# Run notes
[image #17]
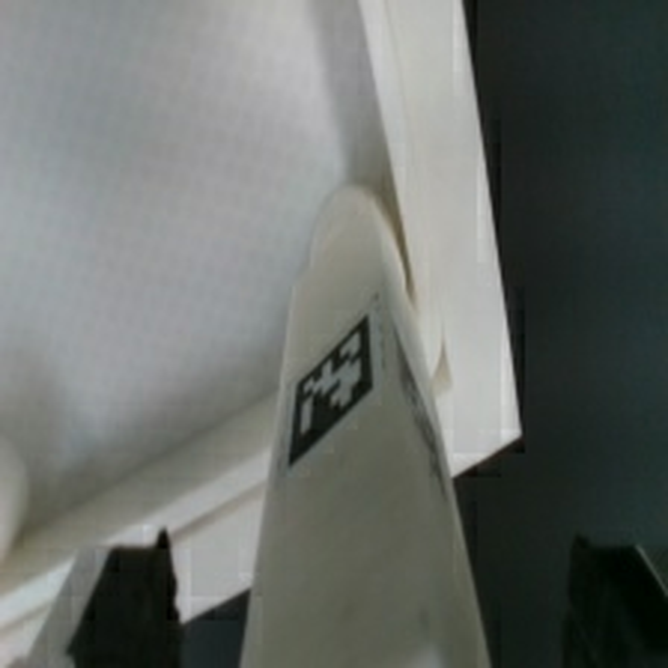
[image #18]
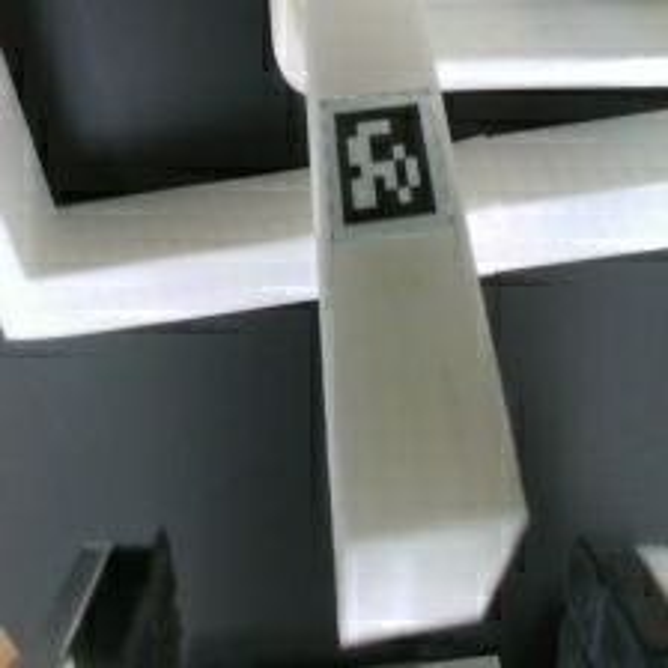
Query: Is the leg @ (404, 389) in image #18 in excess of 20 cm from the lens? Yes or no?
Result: no
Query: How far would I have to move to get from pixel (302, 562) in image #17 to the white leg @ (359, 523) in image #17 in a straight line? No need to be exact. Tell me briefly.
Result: Just about 1 cm.
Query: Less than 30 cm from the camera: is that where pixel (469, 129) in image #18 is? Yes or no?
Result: yes
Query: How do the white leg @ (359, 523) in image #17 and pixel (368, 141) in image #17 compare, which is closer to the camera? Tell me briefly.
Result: The white leg @ (359, 523) in image #17.
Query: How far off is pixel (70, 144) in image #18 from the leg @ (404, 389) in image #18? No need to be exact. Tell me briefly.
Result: Around 19 cm.
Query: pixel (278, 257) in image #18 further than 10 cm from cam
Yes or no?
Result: yes
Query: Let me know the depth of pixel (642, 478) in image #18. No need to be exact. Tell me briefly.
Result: About 33 cm from the camera.
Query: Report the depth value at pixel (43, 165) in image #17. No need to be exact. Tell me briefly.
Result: It's 17 cm away.
